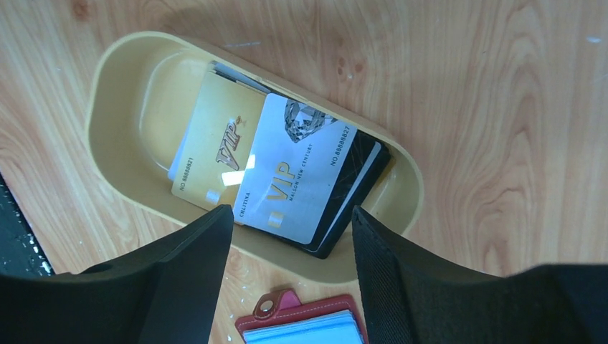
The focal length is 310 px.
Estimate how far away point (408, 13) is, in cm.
17.5
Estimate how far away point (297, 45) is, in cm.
18.6
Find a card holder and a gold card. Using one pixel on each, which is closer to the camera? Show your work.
Card holder: pixel (301, 326), depth ~ 24.8 cm
Gold card: pixel (215, 147), depth ~ 19.0 cm
Depths: 19.0 < 24.8
Closer to the camera: gold card
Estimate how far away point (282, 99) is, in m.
0.171
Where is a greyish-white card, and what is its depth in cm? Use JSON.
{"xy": [297, 168], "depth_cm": 18.5}
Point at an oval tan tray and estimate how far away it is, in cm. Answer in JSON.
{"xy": [115, 93], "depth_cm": 17.5}
